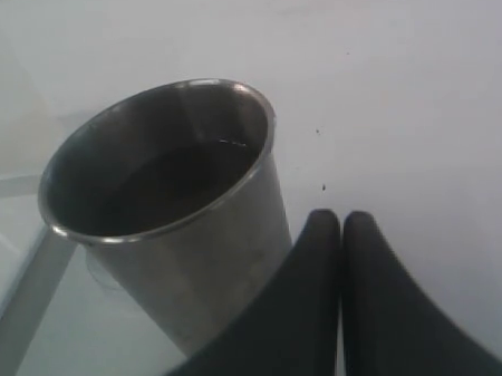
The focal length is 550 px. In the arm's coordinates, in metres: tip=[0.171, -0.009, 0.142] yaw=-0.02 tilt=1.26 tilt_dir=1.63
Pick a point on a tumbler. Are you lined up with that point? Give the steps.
Tumbler: at (173, 204)
Where the gripper would land if lowered vertically: below the image
Error right in the image ≈ -0.089 m
Error up in the image ≈ 0.098 m
Image right, in the arm's axes = (cos(yaw), sin(yaw)) = (cos(-0.02), sin(-0.02)) = (1.000, -0.020)
Image up, in the arm's axes = (-sin(yaw), cos(yaw)) = (0.020, 1.000)
Move = error right × image right + error up × image up = -0.089 × (1.000, -0.020) + 0.098 × (0.020, 1.000) = (-0.087, 0.100) m
Target = tip + move = (0.171, -0.009) + (-0.087, 0.100) = (0.084, 0.091) m
Distance to move = √((-0.087)² + 0.100²) = 0.133 m
Lined up (within 0.02 m)? 0.133 ≥ 0.02, so no
